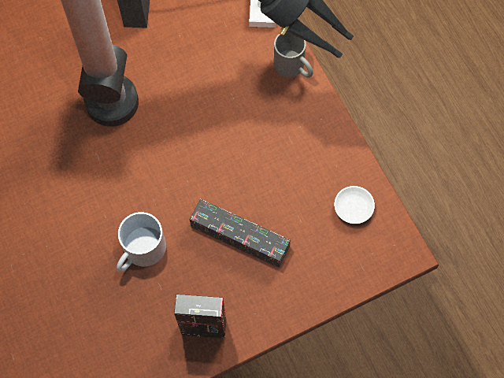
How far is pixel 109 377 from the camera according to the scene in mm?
1844

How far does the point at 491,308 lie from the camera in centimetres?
260.5

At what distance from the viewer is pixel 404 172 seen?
9.026 feet

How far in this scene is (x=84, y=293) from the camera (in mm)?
1905

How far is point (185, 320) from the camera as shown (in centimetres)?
175.6

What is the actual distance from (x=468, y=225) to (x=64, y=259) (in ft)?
4.062

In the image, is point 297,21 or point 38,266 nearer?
point 297,21

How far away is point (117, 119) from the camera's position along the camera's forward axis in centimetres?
200.7

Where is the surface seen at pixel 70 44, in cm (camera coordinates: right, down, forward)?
(-39.6, -31.6, 210.8)

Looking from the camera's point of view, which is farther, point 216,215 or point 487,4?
point 487,4

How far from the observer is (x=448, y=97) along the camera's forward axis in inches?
111.64

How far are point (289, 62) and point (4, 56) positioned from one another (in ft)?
2.045

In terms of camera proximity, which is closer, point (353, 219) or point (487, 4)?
point (353, 219)

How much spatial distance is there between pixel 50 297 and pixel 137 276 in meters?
0.176

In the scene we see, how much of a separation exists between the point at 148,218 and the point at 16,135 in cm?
36.4

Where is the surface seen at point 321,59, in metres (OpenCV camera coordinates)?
(0.208, -0.387, 2.886)

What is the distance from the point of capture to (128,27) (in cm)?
212.0
